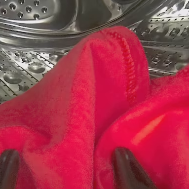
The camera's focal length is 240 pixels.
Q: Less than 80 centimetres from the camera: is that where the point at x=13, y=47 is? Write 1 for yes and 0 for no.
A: 1
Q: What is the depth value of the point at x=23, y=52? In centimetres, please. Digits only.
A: 36.4
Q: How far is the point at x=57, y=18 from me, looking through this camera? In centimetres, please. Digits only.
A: 39.5
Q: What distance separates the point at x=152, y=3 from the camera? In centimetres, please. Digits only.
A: 40.2
